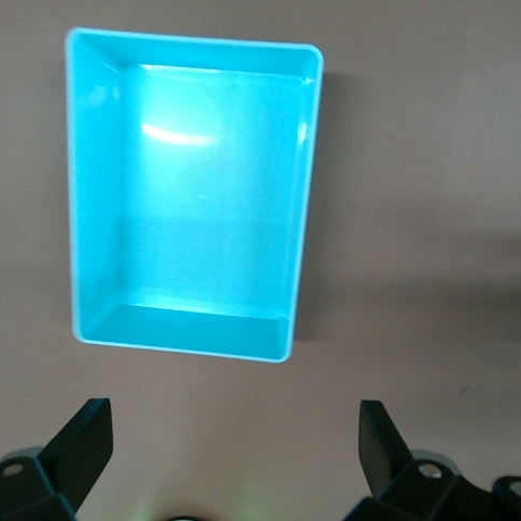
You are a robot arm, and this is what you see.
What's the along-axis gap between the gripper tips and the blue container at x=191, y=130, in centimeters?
36 cm
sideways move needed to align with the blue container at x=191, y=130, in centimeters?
left: 7 cm
